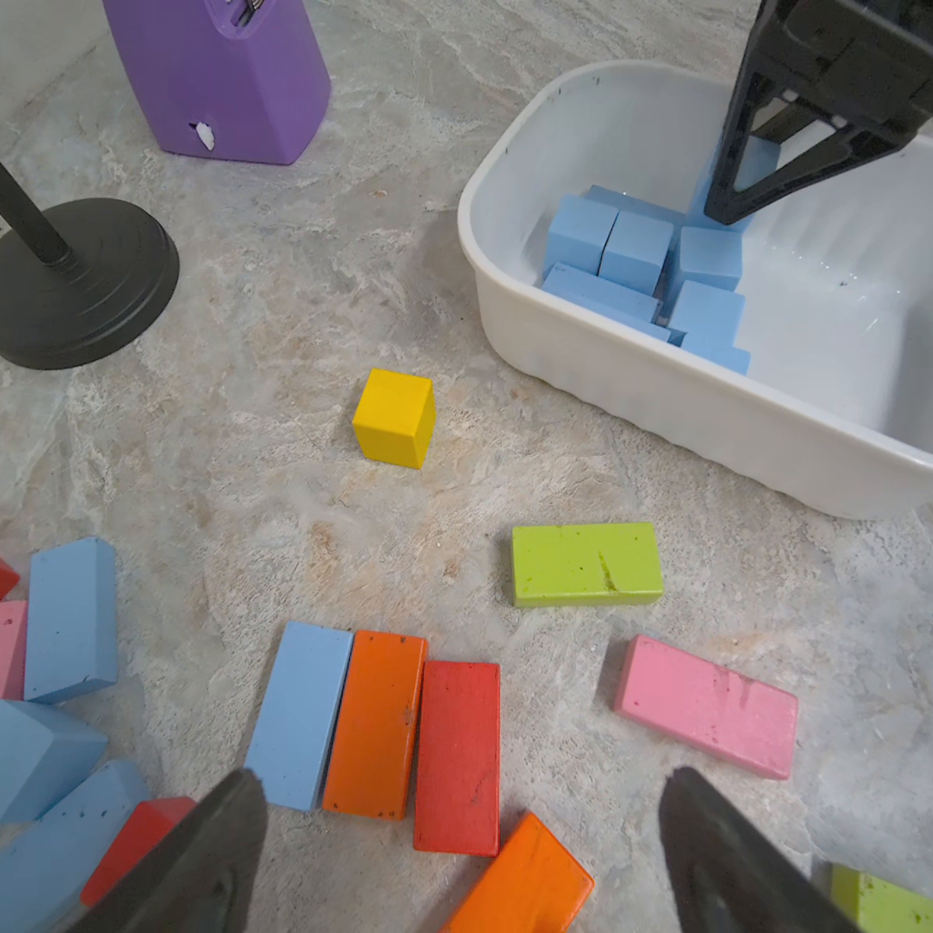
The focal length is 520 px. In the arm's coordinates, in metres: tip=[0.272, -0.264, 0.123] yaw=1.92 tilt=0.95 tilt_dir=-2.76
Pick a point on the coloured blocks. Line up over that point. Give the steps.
Coloured blocks: pixel (459, 750)
Where the gripper would land: (480, 781)
Gap right in the image: about -0.007 m
Gap up in the image: about 0.009 m
Image right, in the arm's axes = (cos(yaw), sin(yaw)) = (cos(1.92), sin(1.92)) = (-0.342, 0.940)
Image up, in the arm's axes = (-sin(yaw), cos(yaw)) = (-0.940, -0.342)
Move = gap right * image right + gap up * image up = -0.007 * (-0.342, 0.940) + 0.009 * (-0.940, -0.342) = (-0.006, -0.010) m
Goal = tip + move = (0.272, -0.264) + (-0.006, -0.010) = (0.266, -0.274) m
Distance to move = sqrt((-0.006)^2 + (-0.010)^2) = 0.012 m
Lined up before moving (within 0.02 m)? 0.012 < 0.02, so yes
